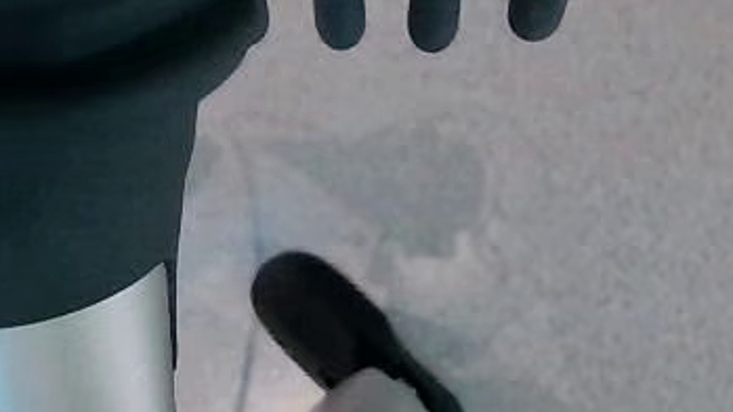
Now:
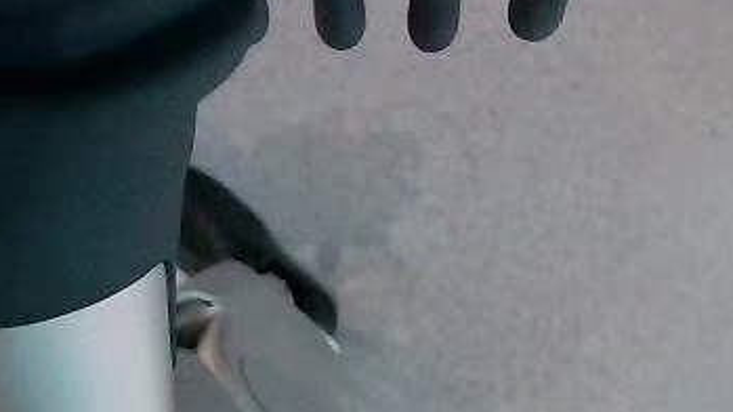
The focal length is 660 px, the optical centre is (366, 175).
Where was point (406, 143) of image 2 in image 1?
[546, 240]
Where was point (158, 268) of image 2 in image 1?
on the gripper
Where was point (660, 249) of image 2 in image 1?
out of view
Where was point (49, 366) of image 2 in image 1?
on the gripper
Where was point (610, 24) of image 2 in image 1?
out of view
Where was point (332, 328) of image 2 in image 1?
out of view
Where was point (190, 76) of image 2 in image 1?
on the gripper
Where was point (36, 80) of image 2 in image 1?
on the gripper
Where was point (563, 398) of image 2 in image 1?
out of view
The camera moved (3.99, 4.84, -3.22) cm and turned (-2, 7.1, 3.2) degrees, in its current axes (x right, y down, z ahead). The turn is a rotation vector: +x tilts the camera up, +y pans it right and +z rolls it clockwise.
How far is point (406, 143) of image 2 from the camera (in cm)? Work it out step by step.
Match in image 1: (546, 240)
Lens distortion: small
Corrected for the turn = (546, 240) rotated by (2, -7.1, -3.2) degrees = (463, 208)
Parallax in y = 208 - 143 = 65 px
Pixels from centre = 208 - 175 = 33 px
Depth = (focal length * move down - pixels from centre * move ahead) / parallax = (660 * 4.84 - 33 * (-3.22)) / 65 = (3194.4 - (-106.26)) / 65 = 3300.66 / 65 = 50.8 cm
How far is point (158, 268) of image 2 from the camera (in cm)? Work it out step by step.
Match in image 1: it moves with the camera, so can't triangulate
Depth ≈ 8.8 cm
